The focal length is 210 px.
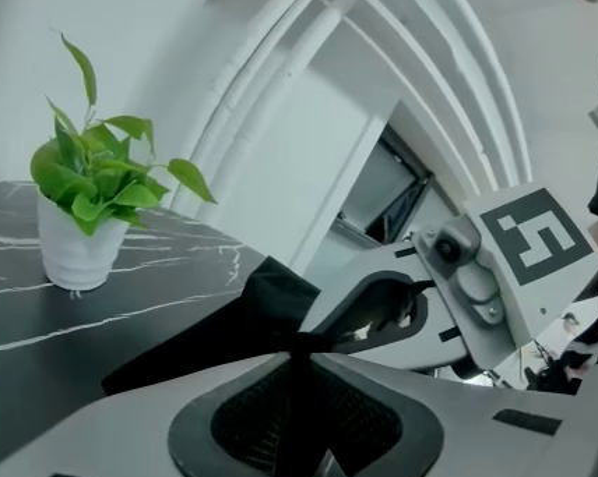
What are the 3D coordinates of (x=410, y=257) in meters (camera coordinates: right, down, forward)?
(0.078, 0.013, 0.139)

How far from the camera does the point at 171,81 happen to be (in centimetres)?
68.2

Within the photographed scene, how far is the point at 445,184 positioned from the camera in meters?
1.840

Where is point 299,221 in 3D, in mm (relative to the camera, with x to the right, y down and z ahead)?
(4, -97, 1166)

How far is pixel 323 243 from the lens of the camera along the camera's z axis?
5.479ft

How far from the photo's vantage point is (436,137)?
1.351 metres

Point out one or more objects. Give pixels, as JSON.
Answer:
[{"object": "plain white pot", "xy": [80, 255]}]

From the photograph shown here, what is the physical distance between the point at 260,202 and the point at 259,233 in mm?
162

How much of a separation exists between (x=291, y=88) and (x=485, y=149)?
1.600 meters

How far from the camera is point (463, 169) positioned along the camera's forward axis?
1.606 metres

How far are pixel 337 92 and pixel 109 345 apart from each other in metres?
1.264

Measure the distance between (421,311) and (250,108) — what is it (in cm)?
84.6

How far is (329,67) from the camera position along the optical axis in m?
0.919

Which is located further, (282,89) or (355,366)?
(282,89)

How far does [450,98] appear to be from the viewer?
1.086 meters

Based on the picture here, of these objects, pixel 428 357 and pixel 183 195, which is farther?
pixel 183 195

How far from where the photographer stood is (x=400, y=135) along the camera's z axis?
5.066ft

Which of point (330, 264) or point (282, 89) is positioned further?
point (330, 264)
